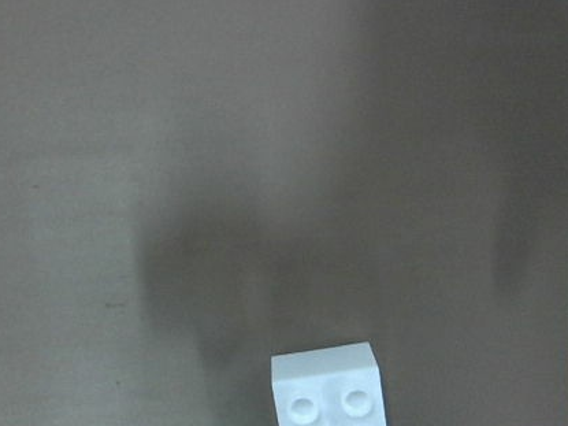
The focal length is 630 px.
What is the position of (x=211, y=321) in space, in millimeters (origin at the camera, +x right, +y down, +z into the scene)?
(-23, 34, 200)

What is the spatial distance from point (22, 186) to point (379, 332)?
0.119m

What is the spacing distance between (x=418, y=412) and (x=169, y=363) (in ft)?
0.273

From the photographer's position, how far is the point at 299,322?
0.200 m

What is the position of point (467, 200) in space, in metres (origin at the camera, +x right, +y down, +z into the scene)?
(0.056, -0.004, 0.194)

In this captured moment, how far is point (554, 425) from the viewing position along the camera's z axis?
20.9 cm

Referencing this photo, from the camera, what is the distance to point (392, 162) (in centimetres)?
19.1

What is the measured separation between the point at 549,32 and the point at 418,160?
0.051m

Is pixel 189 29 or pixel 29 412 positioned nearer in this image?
pixel 189 29

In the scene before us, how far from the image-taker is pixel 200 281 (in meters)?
0.197

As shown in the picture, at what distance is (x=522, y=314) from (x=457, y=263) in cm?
2.7

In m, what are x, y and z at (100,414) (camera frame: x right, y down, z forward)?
(-0.060, 0.066, 0.205)

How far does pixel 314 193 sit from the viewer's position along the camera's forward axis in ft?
0.632

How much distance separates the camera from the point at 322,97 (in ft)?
0.614

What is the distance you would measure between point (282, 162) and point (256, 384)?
7.3 centimetres

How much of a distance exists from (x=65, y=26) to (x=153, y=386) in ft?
0.371

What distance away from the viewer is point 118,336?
0.655 ft

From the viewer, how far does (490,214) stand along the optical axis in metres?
0.195

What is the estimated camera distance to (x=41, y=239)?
193mm
